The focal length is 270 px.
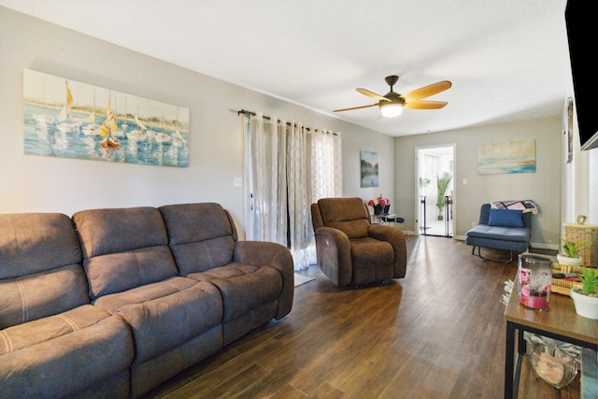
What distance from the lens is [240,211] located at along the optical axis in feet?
10.8

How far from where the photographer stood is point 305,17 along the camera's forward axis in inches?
79.2

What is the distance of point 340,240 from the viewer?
3.09 meters

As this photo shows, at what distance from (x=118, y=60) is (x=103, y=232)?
1.51 metres

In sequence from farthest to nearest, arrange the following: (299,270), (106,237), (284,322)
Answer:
1. (299,270)
2. (284,322)
3. (106,237)

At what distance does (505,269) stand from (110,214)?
4.74 metres

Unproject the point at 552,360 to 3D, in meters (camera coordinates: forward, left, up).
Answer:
(1.41, -1.32, -0.84)

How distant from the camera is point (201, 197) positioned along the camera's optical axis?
9.66 ft

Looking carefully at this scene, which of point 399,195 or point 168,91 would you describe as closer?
point 168,91

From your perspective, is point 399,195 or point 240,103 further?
point 399,195

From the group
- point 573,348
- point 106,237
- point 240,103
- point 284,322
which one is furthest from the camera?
point 240,103

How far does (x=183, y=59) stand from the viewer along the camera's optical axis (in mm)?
2643

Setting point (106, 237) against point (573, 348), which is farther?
point (106, 237)

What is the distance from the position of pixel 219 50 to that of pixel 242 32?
1.32ft

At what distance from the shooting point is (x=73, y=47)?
2.14m

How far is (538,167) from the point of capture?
16.7ft

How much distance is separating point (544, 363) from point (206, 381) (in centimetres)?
189

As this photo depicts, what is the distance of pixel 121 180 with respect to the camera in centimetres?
238

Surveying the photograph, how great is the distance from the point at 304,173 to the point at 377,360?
2.68 m

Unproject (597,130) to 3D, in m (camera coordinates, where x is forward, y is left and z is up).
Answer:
(1.17, -1.29, 0.30)

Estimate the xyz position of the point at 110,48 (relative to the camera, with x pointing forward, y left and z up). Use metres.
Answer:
(2.32, 1.62, 1.30)

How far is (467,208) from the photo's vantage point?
586cm

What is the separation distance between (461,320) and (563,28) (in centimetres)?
252
